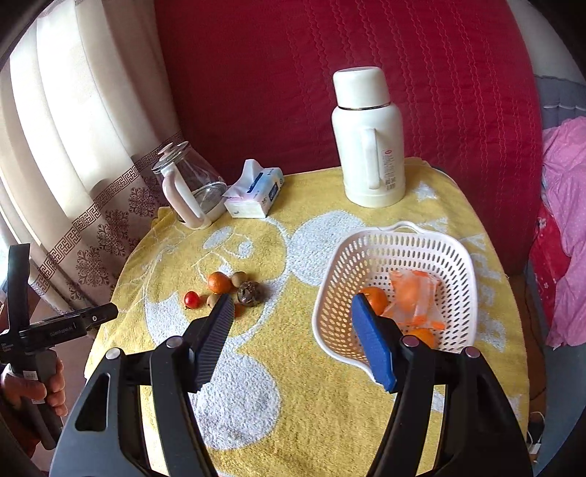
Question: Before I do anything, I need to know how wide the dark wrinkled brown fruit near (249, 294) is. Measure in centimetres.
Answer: About 3.8 cm.

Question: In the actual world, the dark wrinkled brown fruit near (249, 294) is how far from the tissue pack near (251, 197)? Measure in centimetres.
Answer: About 21.0 cm.

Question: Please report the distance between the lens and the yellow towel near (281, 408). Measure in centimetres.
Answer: About 20.9 cm.

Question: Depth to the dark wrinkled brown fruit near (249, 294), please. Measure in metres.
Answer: About 0.314 m.

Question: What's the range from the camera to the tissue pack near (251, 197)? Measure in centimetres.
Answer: About 44.6 cm.

